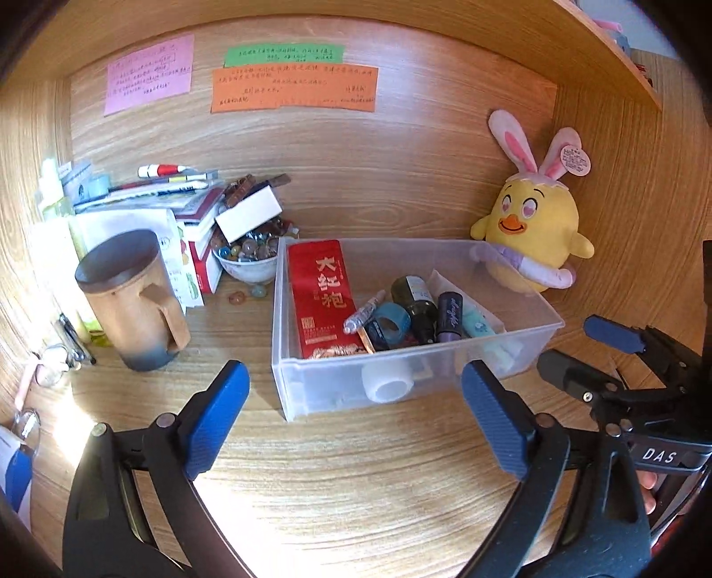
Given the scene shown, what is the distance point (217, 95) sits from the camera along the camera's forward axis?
0.245 meters

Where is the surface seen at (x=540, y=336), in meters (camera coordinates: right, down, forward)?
(0.168, 0.045, 0.206)

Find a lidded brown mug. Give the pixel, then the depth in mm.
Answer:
[133, 298], 161 mm

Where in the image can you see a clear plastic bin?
[400, 382]

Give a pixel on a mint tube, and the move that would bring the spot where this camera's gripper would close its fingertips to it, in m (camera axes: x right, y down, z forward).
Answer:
(479, 324), offset (0.123, 0.002, 0.121)

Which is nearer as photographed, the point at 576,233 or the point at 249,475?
the point at 249,475

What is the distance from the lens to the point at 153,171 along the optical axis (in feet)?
0.865

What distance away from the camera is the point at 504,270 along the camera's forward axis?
290mm

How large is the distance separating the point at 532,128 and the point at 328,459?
52.8cm

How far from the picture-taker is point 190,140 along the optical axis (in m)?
0.270

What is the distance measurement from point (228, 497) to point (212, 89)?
41.8 centimetres

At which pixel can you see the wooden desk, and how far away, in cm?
(356, 466), 17.0 cm

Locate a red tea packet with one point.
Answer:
(318, 293)

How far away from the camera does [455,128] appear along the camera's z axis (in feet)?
1.072

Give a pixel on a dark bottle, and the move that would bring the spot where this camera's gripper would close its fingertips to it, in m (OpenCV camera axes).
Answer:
[416, 306], offset (0.059, -0.016, 0.131)

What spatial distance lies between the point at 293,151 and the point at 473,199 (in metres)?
0.289

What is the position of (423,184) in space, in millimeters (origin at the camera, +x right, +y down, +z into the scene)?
(99, -152, 375)

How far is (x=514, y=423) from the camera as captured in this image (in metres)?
0.066

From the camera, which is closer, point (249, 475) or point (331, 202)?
point (249, 475)

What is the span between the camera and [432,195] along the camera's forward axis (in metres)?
0.388

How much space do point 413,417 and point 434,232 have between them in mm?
307

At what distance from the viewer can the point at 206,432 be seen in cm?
6.9

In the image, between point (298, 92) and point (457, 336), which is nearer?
point (457, 336)
